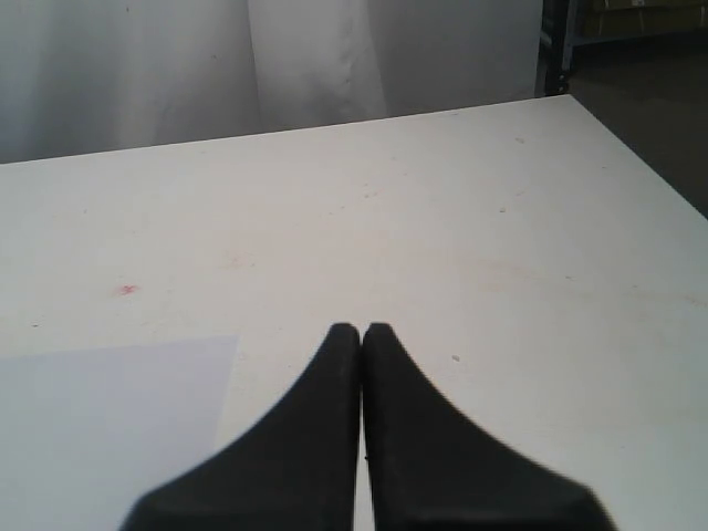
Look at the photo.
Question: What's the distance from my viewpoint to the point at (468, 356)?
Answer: Approx. 35.1 centimeters.

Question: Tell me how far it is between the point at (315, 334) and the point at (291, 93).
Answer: Approx. 42.4 centimeters.

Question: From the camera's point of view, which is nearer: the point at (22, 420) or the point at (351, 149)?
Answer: The point at (22, 420).

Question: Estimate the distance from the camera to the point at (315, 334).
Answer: Approx. 37.8 centimeters.

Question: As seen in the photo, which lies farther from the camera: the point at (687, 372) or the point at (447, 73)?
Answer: The point at (447, 73).

